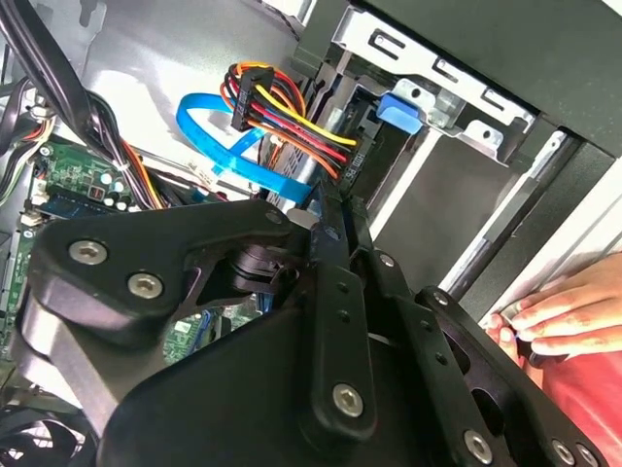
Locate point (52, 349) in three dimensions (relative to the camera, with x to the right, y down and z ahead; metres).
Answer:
(-0.047, 0.022, 0.070)

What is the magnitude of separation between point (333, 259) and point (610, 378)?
562mm

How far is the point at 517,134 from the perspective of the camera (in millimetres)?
149

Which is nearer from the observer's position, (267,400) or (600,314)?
(267,400)

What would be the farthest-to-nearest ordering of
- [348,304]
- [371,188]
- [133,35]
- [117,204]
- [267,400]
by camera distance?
[117,204], [133,35], [371,188], [348,304], [267,400]

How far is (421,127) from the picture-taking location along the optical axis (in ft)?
0.52

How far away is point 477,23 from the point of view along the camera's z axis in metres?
0.12

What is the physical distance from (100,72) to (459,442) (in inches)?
12.11

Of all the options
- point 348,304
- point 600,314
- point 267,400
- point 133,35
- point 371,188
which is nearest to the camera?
point 267,400

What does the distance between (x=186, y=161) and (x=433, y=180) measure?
0.19 meters

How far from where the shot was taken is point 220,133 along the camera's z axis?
0.994 ft

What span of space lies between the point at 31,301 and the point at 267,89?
0.11 metres

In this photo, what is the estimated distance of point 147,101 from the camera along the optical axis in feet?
0.93

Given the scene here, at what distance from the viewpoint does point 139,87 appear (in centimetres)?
27.8

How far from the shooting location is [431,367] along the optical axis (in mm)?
81

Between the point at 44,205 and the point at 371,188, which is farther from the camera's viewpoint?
the point at 44,205

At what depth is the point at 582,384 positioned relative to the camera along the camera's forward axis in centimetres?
51.6

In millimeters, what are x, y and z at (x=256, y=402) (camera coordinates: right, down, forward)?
(-9, 29, 65)

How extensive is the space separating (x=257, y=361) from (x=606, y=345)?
0.43m

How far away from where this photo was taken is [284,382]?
0.233 feet

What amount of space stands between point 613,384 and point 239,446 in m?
0.61

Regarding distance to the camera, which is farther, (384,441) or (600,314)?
(600,314)

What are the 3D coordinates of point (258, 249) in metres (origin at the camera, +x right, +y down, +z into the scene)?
(-0.015, 0.005, 0.109)
